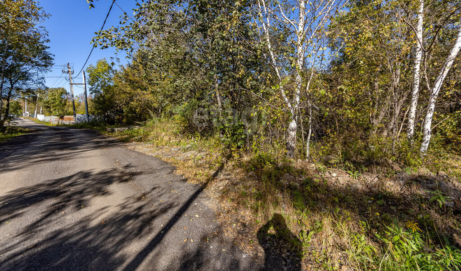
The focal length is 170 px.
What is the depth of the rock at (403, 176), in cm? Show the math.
Endpoints: (395, 176), (410, 176)
Real size ≈ 33.9 cm
Size in pixels = 410 - 395 = 15 px
Distance = focal length * real size / size in pixels = 170 * 33.9 / 15 = 384.2 cm
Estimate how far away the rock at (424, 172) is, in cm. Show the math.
Endpoints: (417, 172), (433, 173)
Real size ≈ 36.2 cm
Size in pixels = sqrt((433 - 417)^2 + (173 - 172)^2) = 16 px
Distance = focal length * real size / size in pixels = 170 * 36.2 / 16 = 384.6 cm
